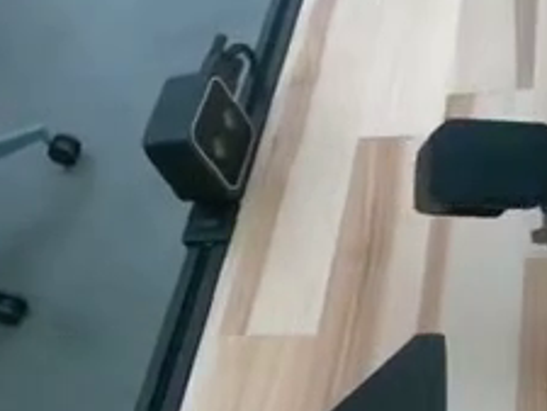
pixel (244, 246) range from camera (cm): 40.0
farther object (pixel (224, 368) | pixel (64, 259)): pixel (64, 259)
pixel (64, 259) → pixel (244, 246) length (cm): 149.0
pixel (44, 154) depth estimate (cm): 208.6
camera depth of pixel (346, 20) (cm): 48.1
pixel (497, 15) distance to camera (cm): 43.6
